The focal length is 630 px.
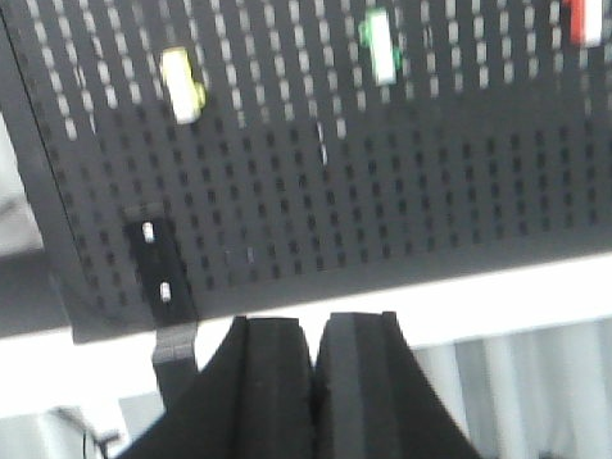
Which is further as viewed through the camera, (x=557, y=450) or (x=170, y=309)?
(x=557, y=450)

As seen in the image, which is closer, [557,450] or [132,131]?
[132,131]

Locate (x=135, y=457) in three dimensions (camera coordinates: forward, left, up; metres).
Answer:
(0.073, 0.019, -0.026)

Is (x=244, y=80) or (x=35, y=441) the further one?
(x=35, y=441)

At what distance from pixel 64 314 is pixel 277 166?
21.1 cm

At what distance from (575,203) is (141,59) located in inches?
12.15

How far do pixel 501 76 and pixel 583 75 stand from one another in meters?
0.054

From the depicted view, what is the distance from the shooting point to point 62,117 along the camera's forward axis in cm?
41.6

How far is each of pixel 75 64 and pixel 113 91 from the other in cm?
2.9

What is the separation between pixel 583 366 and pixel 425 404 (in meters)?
1.303

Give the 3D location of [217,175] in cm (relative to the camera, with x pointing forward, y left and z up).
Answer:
(42.9, 6.0, 3.7)

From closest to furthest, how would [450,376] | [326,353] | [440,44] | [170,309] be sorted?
[326,353], [440,44], [170,309], [450,376]

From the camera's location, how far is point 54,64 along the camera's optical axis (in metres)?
0.406

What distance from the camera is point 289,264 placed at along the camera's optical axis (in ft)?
1.483

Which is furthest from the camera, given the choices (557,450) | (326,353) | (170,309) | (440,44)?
(557,450)

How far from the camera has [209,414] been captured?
8.4 cm

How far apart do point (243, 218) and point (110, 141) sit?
10.2 centimetres

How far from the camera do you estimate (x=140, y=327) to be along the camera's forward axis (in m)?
0.469

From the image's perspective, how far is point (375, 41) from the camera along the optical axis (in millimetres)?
381

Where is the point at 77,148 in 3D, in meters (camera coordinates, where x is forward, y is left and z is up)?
(0.422, 0.152, 0.055)

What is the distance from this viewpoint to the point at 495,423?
1.310 meters

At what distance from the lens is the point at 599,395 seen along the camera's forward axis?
4.171ft

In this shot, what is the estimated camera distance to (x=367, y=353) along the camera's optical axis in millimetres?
99
